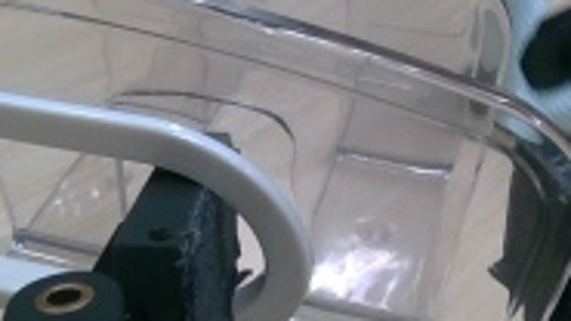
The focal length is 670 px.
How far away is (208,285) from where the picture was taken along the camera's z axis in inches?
3.22

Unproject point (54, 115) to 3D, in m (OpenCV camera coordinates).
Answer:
(-0.029, -0.006, 0.085)

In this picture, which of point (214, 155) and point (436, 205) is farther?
point (436, 205)

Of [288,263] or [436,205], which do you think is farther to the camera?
[436,205]

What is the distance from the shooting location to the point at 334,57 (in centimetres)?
7.8

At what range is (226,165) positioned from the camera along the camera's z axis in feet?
0.28

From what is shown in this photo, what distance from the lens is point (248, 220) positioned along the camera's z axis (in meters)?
0.09

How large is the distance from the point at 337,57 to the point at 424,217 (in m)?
0.19

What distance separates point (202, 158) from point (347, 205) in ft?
0.58

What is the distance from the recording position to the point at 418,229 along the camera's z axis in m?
0.25

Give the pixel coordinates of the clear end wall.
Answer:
(279, 44)

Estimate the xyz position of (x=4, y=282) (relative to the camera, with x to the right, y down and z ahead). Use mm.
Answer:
(-43, 19, 105)

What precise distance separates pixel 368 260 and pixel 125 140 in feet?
0.55

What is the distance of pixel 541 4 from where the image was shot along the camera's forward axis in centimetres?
26.2

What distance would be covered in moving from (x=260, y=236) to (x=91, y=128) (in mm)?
26

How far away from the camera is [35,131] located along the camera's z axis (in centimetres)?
8.7

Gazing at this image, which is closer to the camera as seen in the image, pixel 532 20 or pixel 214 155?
pixel 214 155

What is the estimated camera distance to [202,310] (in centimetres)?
7.9
